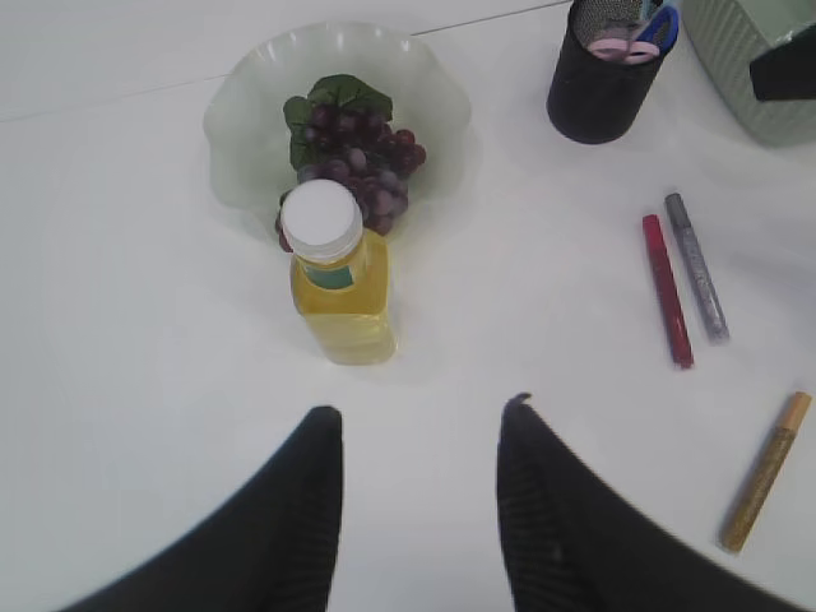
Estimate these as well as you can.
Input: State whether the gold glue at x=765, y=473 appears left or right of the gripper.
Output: Right.
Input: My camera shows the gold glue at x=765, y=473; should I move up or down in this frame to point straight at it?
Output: Down.
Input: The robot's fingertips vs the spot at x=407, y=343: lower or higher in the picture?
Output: Lower.
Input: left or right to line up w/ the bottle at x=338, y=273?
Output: Left.
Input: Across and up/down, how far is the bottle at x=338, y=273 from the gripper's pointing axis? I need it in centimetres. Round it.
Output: Left: 4 centimetres, then down: 5 centimetres.
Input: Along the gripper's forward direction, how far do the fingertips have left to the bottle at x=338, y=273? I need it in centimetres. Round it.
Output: 22 centimetres.
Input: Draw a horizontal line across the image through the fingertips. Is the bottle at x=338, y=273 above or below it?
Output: Above.
